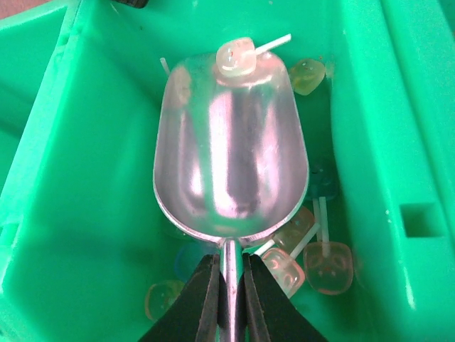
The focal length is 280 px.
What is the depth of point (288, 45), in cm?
14.6
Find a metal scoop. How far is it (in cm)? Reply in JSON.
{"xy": [231, 169], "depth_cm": 11.2}
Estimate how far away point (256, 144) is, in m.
0.12
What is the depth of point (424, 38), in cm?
6.9
